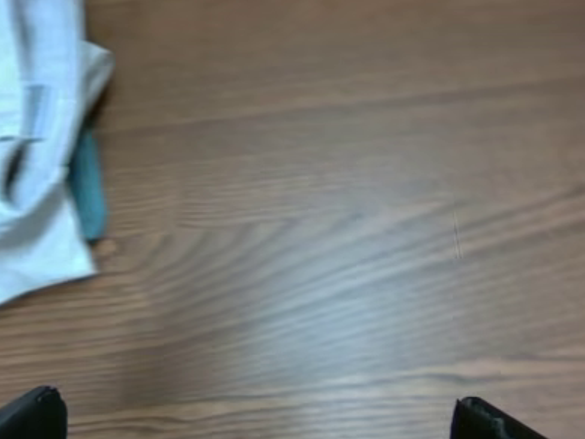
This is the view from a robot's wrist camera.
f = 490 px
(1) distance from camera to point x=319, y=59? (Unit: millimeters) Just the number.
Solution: 412
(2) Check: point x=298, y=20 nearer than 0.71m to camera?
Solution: Yes.
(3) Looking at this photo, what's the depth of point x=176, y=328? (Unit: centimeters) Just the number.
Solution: 34
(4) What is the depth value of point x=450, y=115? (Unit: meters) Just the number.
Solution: 0.41
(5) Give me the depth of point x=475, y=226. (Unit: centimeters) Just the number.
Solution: 38
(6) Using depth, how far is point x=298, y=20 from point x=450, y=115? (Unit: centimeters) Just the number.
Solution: 15
